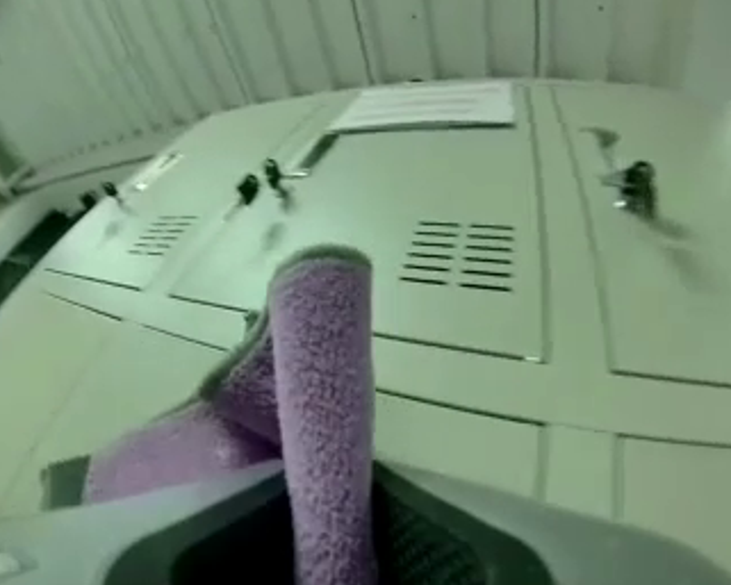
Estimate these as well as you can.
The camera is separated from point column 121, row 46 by 1.6 metres.
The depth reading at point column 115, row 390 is 0.2 metres.
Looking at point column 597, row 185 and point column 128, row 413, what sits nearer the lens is point column 128, row 413.
